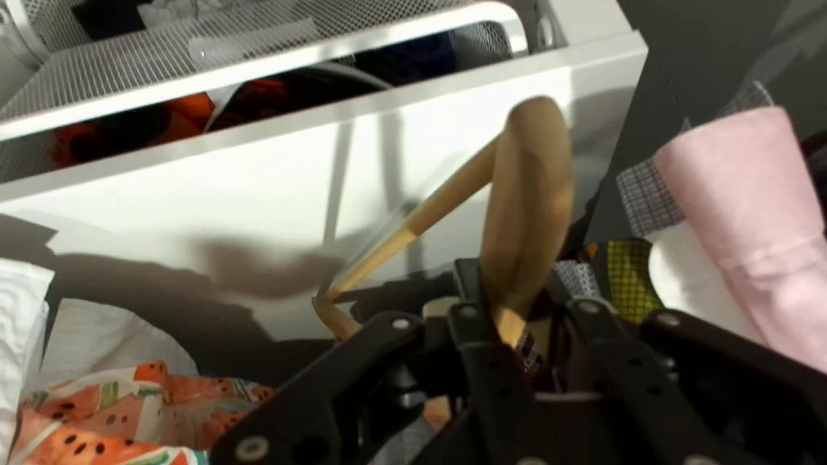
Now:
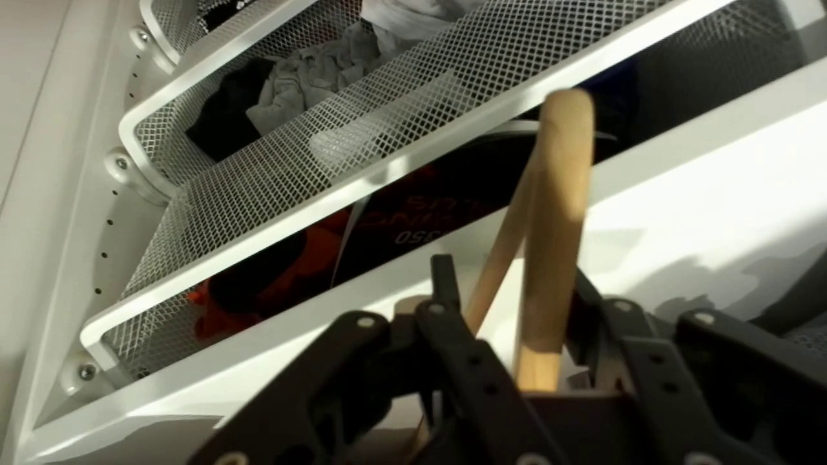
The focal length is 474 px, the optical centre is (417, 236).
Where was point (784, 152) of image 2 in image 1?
[472, 117]
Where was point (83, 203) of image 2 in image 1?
out of view
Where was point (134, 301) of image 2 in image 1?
out of view
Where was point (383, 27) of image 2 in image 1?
out of view
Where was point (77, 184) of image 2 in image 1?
out of view
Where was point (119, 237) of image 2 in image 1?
out of view
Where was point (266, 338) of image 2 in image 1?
[114, 166]
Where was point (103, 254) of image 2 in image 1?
out of view
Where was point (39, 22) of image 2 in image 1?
out of view
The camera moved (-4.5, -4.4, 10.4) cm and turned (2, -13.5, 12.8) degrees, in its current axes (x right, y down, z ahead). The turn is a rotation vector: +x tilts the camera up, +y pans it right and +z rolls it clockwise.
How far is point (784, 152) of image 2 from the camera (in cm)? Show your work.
Match in image 1: (472, 117)
Lens distortion: small
Without the rotation = (472, 117) rotated by (-2, 13.5, -12.8) degrees = (561, 107)
Parallax in x = 561 - 784 = -223 px
Pixels from centre = 561 - 417 = 144 px
Depth = (focal length * move right - pixels from centre * move ahead) / parallax = (474 * (-4.5) - 144 * 10.4) / (-223) = (-2133 - 1497.6) / (-223) = -3630.6 / (-223) = 16.3 cm
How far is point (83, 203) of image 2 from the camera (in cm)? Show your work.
Match in image 1: out of view, so can't triangulate
Depth: about 37.9 cm
